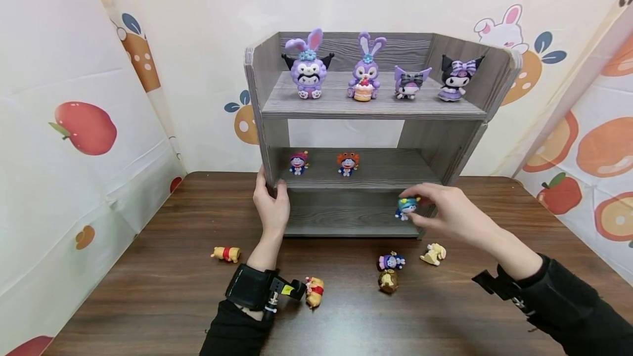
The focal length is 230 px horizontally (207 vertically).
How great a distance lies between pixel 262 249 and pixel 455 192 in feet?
0.936

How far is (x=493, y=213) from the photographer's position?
56.4 centimetres

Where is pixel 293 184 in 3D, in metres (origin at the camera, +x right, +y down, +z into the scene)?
(-0.041, 0.012, 0.403)

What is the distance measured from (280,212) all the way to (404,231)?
1.002ft

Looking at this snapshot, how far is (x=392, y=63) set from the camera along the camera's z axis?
0.488 metres

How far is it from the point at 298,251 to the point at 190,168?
45.2 cm

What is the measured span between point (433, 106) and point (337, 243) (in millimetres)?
349

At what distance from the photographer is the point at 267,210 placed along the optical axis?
0.358m

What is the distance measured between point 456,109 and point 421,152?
18.5 cm

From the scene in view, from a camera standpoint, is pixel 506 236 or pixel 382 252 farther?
pixel 382 252

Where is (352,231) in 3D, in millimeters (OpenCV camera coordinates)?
(80, 133, 514)

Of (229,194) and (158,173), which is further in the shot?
(229,194)

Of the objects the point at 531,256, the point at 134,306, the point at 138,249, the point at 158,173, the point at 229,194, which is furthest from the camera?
the point at 229,194

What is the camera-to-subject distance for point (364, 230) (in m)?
0.517

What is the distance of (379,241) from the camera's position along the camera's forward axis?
51.5 centimetres

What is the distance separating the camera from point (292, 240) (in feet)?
1.666

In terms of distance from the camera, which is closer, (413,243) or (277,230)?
(277,230)

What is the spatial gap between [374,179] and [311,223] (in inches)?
7.52

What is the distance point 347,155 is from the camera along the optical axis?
1.332 feet

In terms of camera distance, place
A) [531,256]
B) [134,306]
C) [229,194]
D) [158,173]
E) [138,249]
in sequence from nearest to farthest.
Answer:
1. [531,256]
2. [134,306]
3. [138,249]
4. [158,173]
5. [229,194]

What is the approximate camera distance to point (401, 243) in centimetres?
50.9

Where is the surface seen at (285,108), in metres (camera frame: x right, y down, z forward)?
(-0.043, -0.107, 0.315)

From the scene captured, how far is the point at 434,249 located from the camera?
470mm
